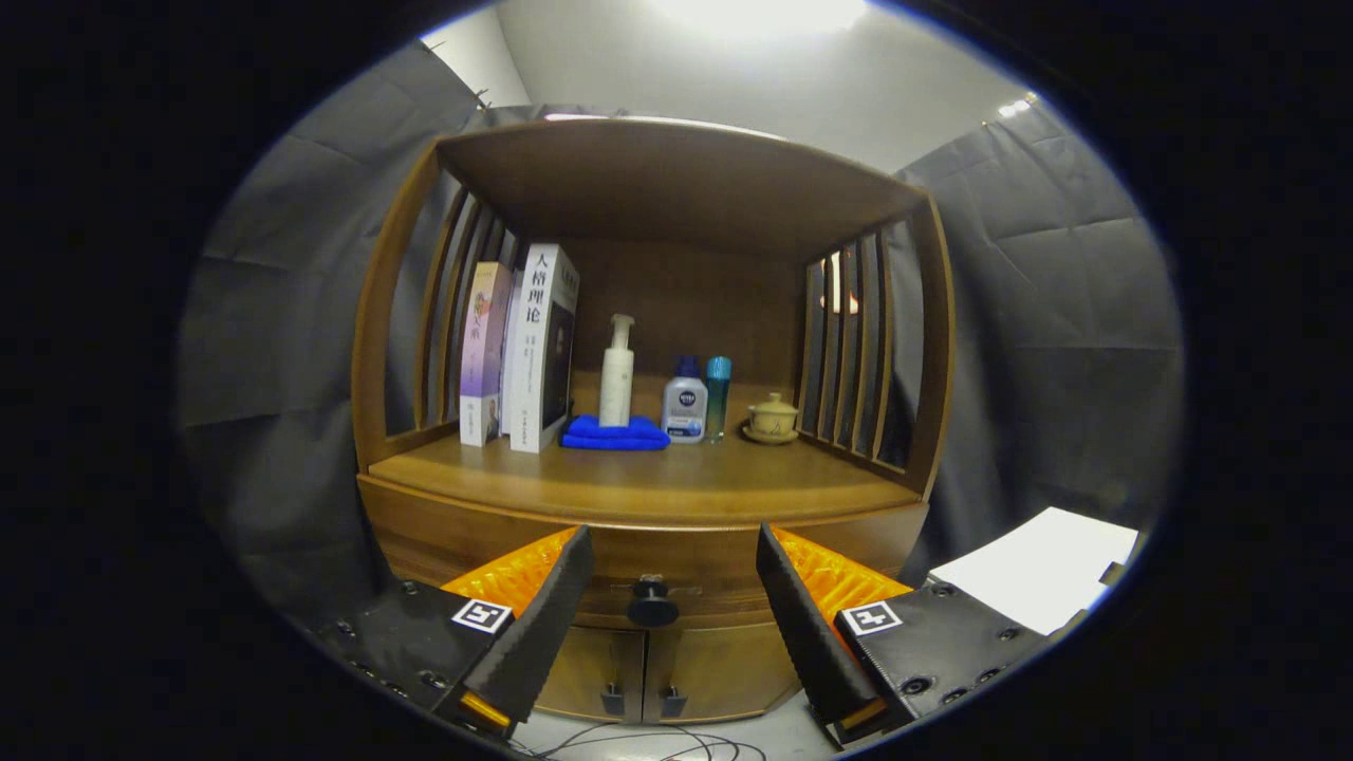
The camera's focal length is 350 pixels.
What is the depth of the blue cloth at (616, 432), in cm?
43.8
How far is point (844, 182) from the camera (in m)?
0.289
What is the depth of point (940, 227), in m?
0.256
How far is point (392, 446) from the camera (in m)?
0.249
